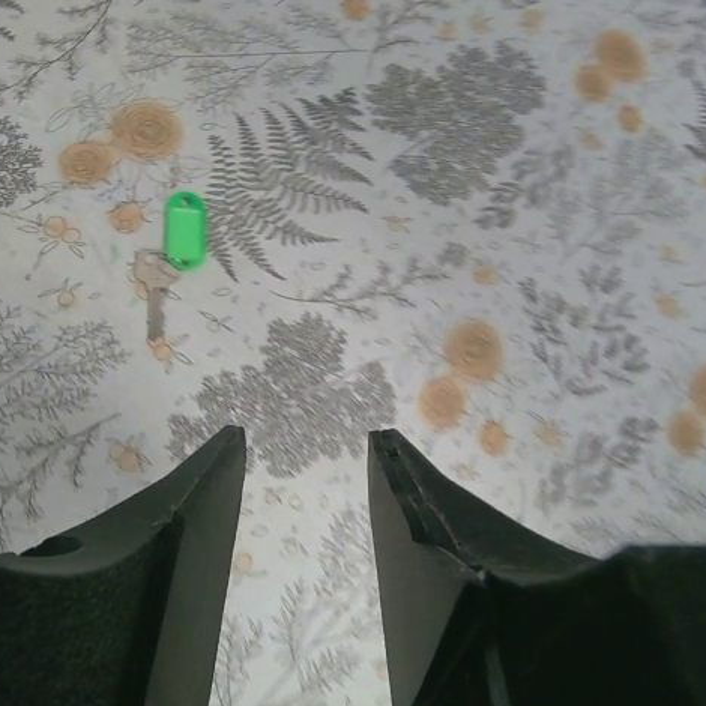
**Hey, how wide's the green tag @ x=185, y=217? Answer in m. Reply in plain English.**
Approximately 0.024 m.

